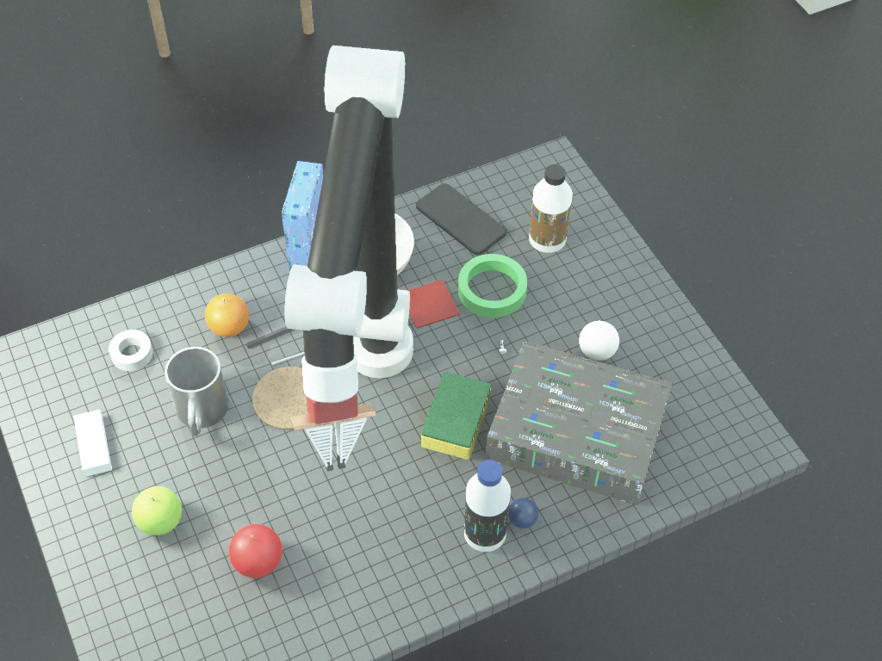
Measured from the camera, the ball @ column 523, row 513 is 1.67 m away.
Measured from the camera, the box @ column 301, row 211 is 1.80 m away.
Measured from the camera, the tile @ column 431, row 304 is 1.91 m away.
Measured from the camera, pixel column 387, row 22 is 3.44 m away.
